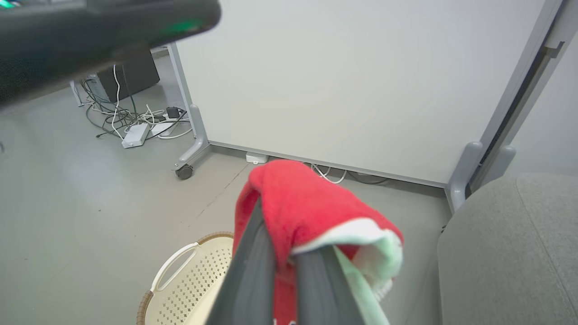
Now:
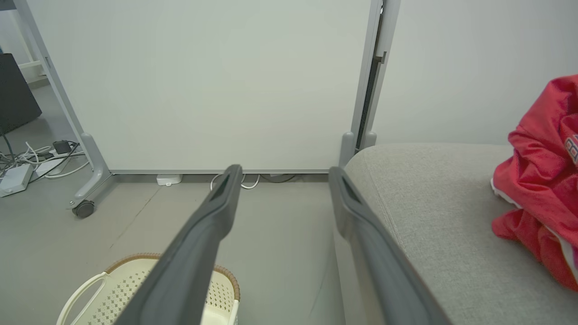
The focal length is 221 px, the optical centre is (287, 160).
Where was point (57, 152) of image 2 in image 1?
[168, 116]
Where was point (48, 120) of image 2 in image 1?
[164, 87]
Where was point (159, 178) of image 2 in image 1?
[248, 156]
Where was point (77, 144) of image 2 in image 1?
[185, 112]
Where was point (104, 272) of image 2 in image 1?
[196, 243]
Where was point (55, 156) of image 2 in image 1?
[167, 119]
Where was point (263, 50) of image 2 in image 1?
[387, 31]
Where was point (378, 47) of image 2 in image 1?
[553, 35]
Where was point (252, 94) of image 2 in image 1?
[361, 82]
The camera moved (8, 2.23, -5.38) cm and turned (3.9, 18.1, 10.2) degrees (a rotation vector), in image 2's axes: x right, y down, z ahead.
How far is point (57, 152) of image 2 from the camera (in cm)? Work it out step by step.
In image 1: (168, 116)
Lens distortion: too large to triangulate
Depth: about 109.4 cm
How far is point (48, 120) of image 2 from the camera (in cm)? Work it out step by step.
In image 1: (164, 87)
Lens distortion: too large to triangulate
Depth: about 154.5 cm
